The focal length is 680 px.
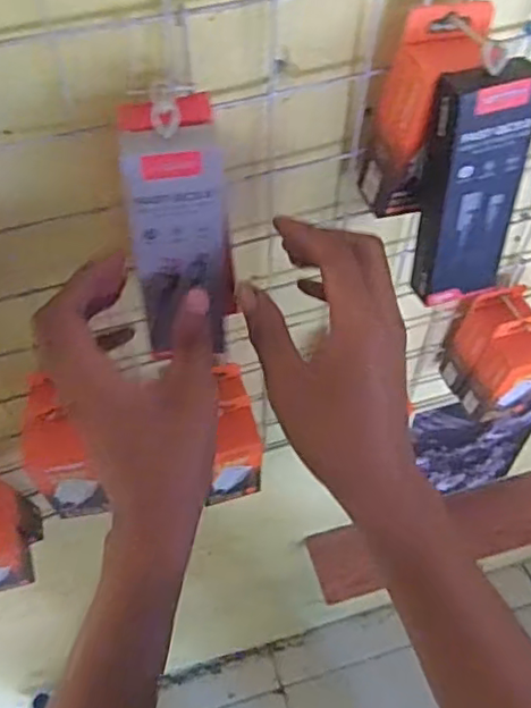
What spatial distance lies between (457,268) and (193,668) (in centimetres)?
123.6

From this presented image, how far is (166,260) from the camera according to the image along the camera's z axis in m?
0.377

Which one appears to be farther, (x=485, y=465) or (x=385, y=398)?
(x=485, y=465)

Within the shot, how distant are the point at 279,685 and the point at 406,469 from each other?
3.970 ft

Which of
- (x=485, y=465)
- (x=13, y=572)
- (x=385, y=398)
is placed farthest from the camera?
(x=485, y=465)

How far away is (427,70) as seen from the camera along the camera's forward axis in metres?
0.385

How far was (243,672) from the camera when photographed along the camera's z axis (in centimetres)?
143.1

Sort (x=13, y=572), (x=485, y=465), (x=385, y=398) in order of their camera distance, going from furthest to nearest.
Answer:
(x=485, y=465) > (x=13, y=572) > (x=385, y=398)

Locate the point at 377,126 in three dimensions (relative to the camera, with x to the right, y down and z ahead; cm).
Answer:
(6.8, -14.3, 42.7)

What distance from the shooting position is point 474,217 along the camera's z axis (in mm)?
413

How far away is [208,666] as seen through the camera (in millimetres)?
1425

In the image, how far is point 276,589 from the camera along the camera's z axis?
4.682 feet

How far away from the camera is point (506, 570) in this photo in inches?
61.21

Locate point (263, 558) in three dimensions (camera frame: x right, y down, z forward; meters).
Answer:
(-0.010, 0.420, 1.423)

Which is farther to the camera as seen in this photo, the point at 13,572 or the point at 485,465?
the point at 485,465

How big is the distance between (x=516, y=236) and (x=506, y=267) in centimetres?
3.1

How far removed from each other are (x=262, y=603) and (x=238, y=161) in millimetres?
1185

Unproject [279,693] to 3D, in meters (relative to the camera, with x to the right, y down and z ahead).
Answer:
(0.022, 0.690, 1.418)

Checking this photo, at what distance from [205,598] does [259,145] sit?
46.79 inches

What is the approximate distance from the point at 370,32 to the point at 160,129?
145 mm

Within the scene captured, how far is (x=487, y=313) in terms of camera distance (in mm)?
622

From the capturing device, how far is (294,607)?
1431 mm
